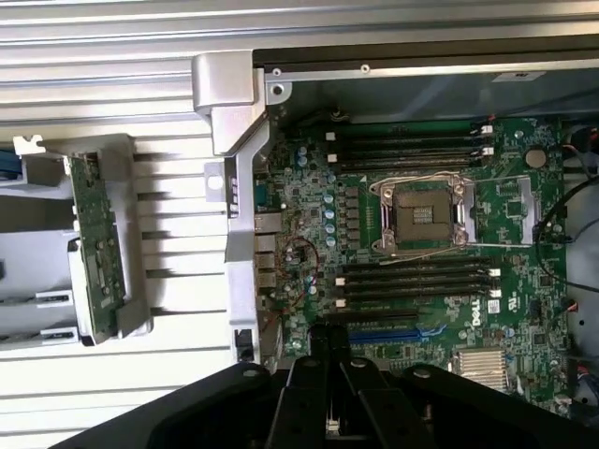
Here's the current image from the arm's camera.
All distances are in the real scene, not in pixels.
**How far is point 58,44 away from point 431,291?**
about 17.8 inches

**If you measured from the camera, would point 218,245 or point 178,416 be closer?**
point 178,416

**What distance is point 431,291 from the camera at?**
about 14.2 inches

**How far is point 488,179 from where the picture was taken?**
about 14.1 inches

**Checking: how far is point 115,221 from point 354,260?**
about 9.4 inches

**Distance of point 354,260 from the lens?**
about 14.2 inches

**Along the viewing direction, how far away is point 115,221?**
about 14.2 inches

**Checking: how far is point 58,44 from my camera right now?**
about 14.6 inches

